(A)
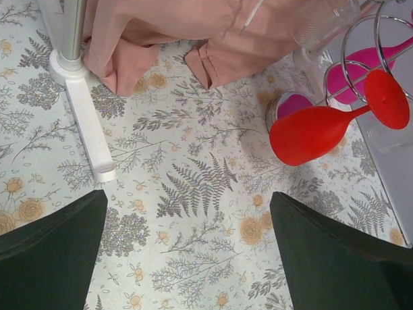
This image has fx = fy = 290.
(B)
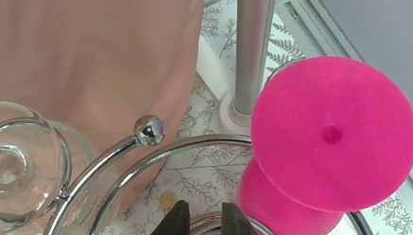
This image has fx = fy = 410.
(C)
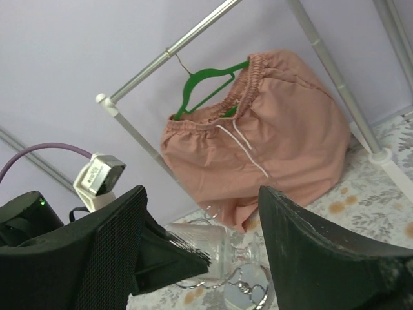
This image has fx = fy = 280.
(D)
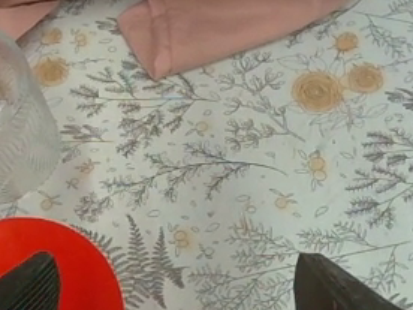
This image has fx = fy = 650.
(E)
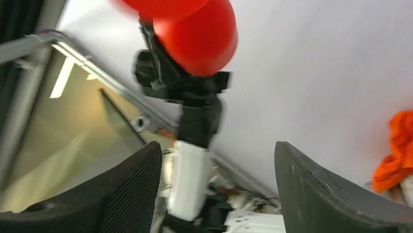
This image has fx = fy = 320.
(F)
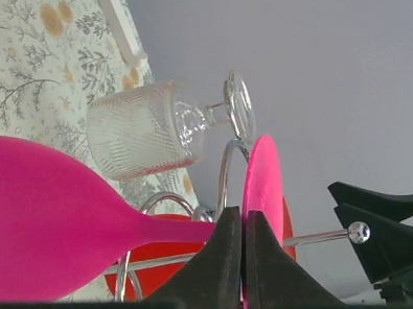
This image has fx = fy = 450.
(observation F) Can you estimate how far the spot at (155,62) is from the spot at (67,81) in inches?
It's about 13.8 in.
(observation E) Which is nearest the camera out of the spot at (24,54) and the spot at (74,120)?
The nearer one is the spot at (24,54).
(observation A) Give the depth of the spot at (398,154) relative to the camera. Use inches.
27.7 in or so.
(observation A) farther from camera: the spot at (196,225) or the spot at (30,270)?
It would be the spot at (196,225).
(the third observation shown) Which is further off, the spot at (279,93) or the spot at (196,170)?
The spot at (196,170) is the more distant one.
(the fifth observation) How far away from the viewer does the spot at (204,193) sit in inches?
It's about 21.8 in away.
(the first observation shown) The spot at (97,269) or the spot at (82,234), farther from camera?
The spot at (97,269) is further.
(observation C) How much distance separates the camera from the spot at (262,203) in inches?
The spot at (262,203) sits about 5.5 in away.
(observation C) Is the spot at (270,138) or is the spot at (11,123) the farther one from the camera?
The spot at (11,123), it's more distant.
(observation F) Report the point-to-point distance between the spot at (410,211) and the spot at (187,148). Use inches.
Looks like 10.9 in.
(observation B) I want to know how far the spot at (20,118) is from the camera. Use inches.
Roughly 6.9 in.
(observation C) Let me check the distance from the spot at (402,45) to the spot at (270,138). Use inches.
Approximately 15.9 in.
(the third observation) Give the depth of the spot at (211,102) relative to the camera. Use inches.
Roughly 27.1 in from the viewpoint.
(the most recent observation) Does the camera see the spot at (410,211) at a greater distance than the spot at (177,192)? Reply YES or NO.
NO
